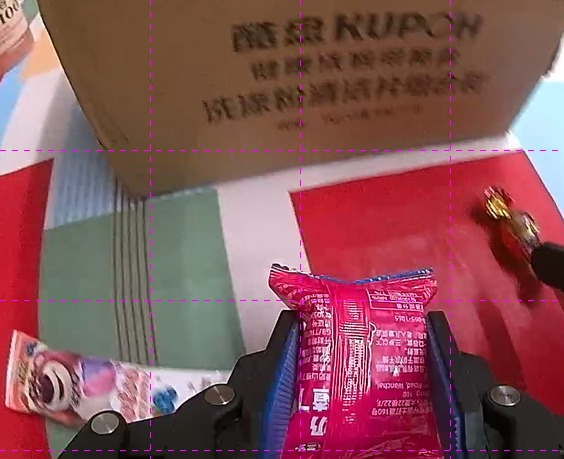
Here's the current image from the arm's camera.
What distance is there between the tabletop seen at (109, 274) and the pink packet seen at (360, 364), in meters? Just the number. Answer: 0.139
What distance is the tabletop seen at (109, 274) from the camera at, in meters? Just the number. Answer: 0.187
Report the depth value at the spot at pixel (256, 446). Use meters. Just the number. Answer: 0.072
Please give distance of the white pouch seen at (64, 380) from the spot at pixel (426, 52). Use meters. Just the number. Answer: 0.214
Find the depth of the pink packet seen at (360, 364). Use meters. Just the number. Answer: 0.102
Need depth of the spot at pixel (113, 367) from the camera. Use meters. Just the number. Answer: 0.154
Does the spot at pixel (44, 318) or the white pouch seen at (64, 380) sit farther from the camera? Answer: spot at pixel (44, 318)
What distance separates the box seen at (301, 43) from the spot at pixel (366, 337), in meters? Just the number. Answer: 0.106
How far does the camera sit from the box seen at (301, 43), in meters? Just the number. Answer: 0.136
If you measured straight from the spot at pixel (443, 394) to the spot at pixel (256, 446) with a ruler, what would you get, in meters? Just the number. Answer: 0.046
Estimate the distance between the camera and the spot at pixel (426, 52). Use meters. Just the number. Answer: 0.147
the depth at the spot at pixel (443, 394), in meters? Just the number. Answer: 0.083
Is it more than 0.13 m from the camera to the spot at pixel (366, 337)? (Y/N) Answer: N.
